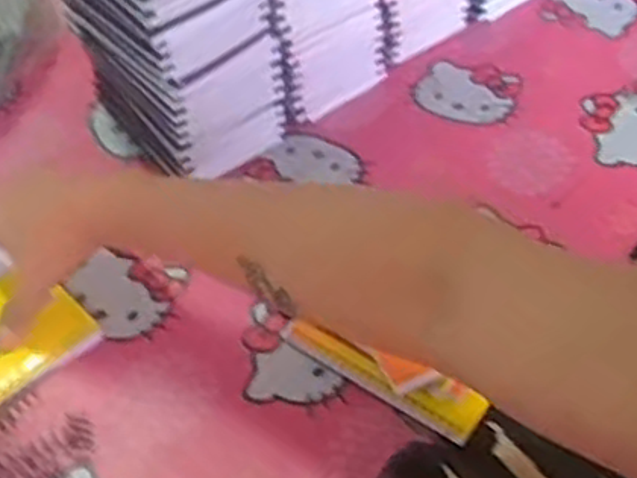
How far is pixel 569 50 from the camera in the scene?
79.2 cm

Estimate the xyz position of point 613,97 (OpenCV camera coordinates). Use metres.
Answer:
(0.246, -0.117, 0.748)

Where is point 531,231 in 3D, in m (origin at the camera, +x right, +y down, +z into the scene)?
(0.157, -0.006, 0.670)

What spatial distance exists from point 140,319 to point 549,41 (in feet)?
1.42

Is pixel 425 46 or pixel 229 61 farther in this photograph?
pixel 425 46

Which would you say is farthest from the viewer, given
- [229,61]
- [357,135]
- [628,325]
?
[357,135]

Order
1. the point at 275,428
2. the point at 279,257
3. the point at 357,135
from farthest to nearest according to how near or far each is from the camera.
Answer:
the point at 357,135 → the point at 275,428 → the point at 279,257

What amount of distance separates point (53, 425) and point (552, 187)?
38.8 centimetres

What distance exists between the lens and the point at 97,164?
71.2cm

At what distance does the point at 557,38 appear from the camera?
0.80m

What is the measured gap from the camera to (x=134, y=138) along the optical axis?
2.373 feet

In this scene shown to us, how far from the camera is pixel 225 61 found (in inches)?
24.86

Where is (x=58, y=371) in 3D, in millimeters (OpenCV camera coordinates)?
(-165, 83, 596)

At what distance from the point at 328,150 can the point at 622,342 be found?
401 millimetres

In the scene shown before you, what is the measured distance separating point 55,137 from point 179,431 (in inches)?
11.33

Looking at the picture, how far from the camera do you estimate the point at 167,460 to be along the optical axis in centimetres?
55.7

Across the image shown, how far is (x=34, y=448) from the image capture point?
562 mm

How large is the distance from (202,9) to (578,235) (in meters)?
0.31

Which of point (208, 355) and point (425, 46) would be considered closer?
point (208, 355)

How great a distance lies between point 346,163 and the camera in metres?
0.71

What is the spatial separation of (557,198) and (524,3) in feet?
0.77

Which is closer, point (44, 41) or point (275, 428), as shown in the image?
point (275, 428)

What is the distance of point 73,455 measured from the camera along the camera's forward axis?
55.9 centimetres
